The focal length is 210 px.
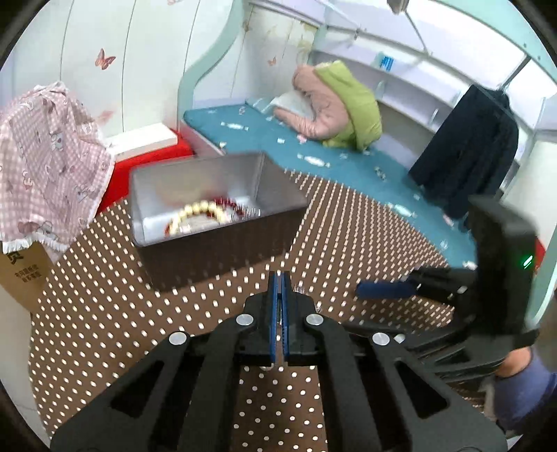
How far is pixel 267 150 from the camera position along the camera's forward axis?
3.291 feet

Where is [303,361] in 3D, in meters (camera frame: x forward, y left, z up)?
(0.065, -0.009, -0.050)

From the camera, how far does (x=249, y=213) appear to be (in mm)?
248

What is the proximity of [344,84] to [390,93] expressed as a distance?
45.3 centimetres

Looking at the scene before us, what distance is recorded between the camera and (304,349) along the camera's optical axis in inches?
2.60

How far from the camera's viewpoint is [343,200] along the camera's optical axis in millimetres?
321

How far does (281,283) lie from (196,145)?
47.87 inches

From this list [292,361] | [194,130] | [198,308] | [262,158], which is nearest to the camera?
[292,361]

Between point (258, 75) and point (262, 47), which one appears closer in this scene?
point (262, 47)

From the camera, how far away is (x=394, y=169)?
129.7 cm

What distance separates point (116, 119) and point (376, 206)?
4.555 ft

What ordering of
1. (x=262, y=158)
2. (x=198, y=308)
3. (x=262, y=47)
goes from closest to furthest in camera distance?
(x=198, y=308), (x=262, y=158), (x=262, y=47)

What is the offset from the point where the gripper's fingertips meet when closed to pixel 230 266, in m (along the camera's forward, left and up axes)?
(0.053, 0.042, -0.003)

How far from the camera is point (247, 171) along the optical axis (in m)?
0.24

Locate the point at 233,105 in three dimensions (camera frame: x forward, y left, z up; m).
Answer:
(1.417, 0.344, 0.899)

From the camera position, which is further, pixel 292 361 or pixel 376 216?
pixel 376 216

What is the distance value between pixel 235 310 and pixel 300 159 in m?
0.95

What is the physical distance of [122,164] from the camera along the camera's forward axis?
0.83 metres

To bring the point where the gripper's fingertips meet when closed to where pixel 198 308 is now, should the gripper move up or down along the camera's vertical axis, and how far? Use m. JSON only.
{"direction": "down", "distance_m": 0.036}

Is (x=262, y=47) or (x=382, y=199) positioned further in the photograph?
(x=262, y=47)

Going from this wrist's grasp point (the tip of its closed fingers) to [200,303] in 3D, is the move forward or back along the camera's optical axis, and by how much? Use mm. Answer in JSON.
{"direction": "forward", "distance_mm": 32}

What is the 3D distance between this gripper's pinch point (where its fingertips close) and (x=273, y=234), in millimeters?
58

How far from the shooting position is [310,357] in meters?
0.06

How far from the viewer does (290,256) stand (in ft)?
0.73

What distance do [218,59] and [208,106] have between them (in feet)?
1.17

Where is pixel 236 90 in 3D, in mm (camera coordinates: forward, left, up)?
(1352, 315, 991)

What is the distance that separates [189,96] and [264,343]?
1.49 metres
